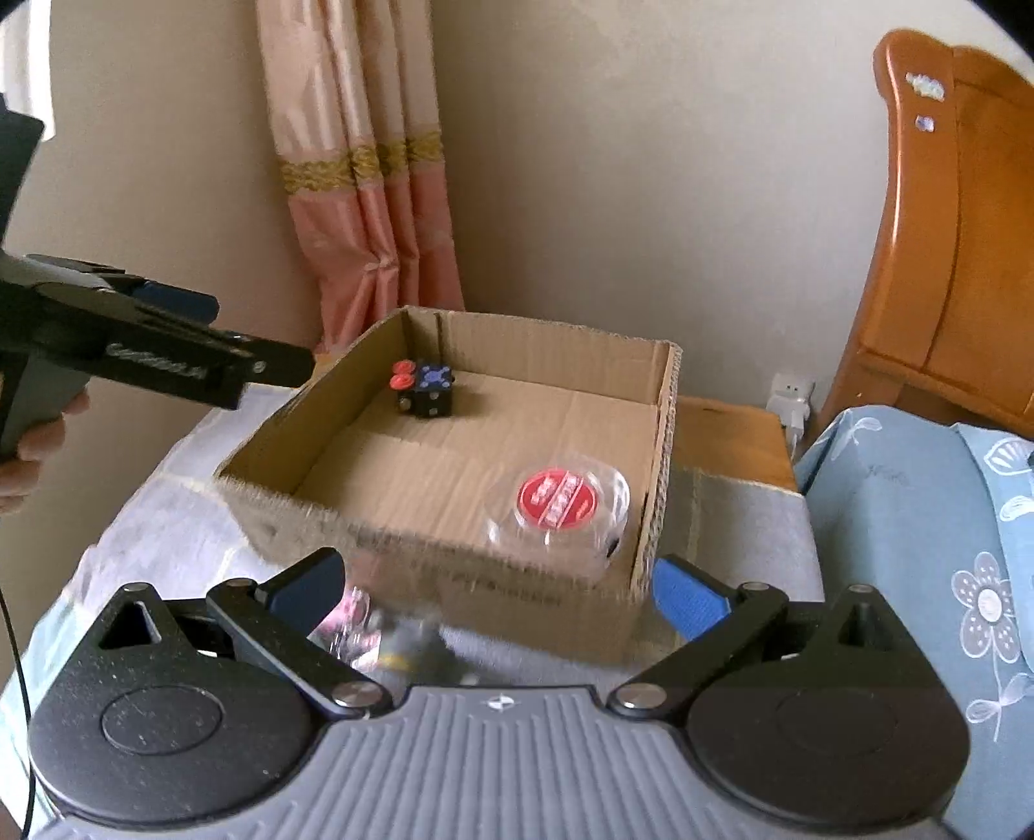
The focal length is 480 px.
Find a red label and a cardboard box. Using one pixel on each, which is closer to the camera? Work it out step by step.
Red label: at (554, 500), depth ≈ 26.7 cm
Cardboard box: at (368, 479), depth ≈ 34.1 cm
Comparison: 26.7 < 34.1
Closer to the camera: red label
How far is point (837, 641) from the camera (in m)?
0.060
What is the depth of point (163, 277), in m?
0.506
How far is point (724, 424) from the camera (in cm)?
40.2
